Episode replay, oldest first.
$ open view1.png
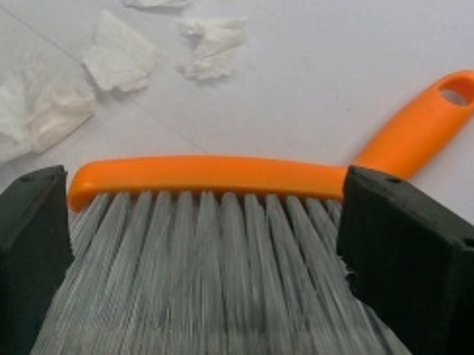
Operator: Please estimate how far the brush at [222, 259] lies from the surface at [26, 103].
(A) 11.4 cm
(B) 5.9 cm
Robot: A
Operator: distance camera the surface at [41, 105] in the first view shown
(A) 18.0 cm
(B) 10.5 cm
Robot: A
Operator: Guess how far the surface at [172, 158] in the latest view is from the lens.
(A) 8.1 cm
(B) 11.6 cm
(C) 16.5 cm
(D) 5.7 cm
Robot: C
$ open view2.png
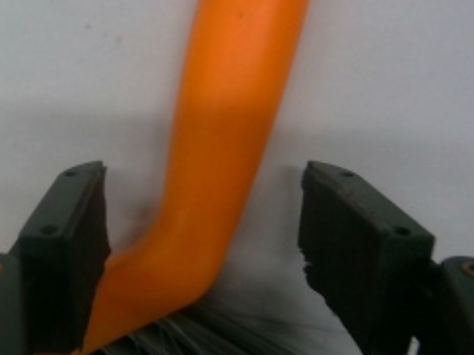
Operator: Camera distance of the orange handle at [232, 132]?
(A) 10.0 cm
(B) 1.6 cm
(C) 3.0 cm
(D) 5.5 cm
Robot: A
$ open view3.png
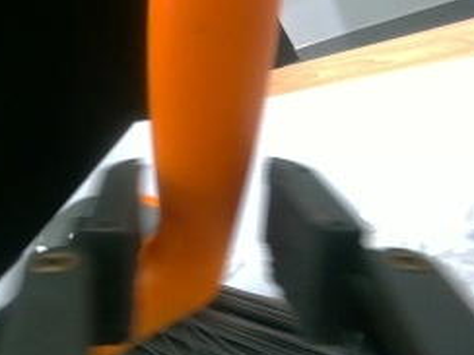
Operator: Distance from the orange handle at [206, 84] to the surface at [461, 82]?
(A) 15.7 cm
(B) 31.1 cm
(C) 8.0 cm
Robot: B
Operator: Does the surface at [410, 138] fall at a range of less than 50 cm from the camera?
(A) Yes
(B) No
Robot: A
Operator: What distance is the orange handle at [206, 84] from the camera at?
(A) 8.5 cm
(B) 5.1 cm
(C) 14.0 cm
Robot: A
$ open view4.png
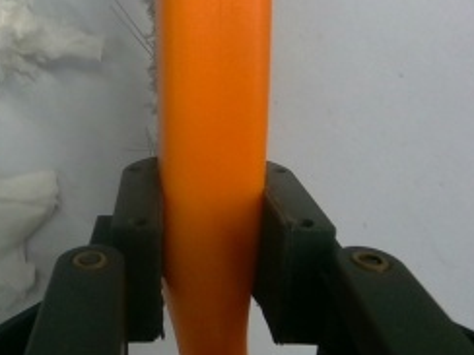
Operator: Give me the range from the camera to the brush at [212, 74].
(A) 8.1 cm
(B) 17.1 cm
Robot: A
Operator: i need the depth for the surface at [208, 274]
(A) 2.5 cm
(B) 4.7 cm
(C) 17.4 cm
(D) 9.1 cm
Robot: D
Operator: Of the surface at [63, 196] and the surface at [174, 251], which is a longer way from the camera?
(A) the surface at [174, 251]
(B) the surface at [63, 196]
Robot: B
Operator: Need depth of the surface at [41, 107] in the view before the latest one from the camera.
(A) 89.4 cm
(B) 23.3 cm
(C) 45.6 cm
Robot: A
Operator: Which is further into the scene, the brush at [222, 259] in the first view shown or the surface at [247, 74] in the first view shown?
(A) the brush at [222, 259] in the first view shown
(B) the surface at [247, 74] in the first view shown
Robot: B
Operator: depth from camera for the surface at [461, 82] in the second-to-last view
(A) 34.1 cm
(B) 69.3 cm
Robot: A
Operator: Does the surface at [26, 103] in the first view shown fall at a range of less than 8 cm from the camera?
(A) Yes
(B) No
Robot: B
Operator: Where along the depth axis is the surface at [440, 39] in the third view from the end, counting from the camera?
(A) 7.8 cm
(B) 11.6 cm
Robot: B
